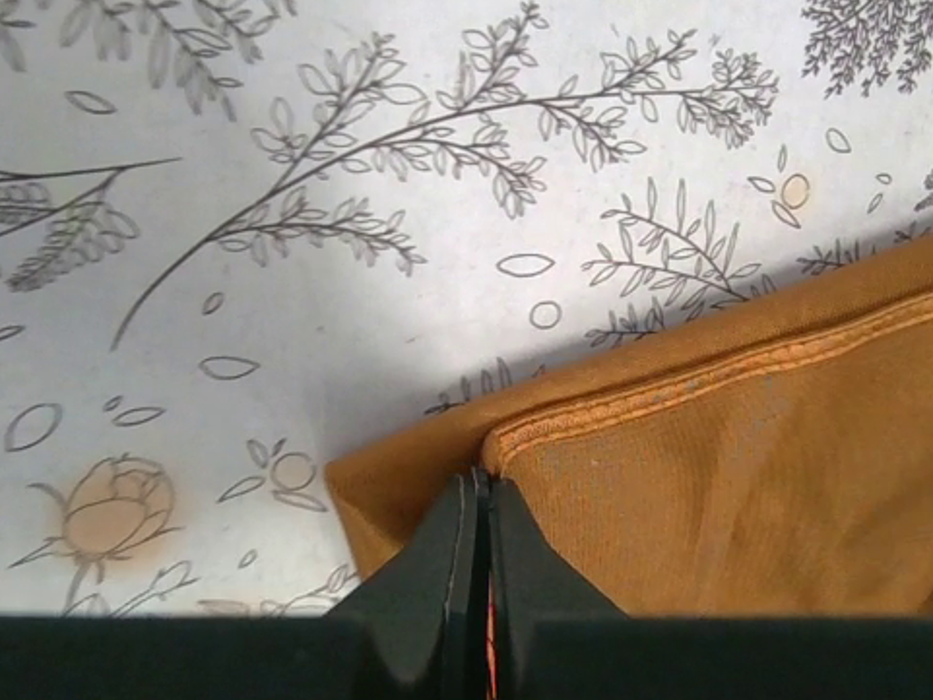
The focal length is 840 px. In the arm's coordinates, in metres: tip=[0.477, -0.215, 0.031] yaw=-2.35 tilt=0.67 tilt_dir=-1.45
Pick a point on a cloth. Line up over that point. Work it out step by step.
Cloth: pixel (844, 450)
Where the gripper would land: (463, 465)
Gap right in the image ~ 0.095 m
Gap up in the image ~ -0.014 m
Image right, in the arm's axes = (cos(yaw), sin(yaw)) = (cos(-2.35), sin(-2.35)) = (-0.703, -0.711)
Image up, in the arm's axes = (-sin(yaw), cos(yaw)) = (0.711, -0.703)
Move = gap right * image right + gap up * image up = 0.095 * (-0.703, -0.711) + (-0.014) * (0.711, -0.703) = (-0.077, -0.058) m
Goal = tip + move = (0.477, -0.215) + (-0.077, -0.058) = (0.400, -0.273) m
Length of the move = sqrt((-0.077)**2 + (-0.058)**2) = 0.096 m
Already lined up (within 0.02 m)? 0.096 >= 0.02, so no
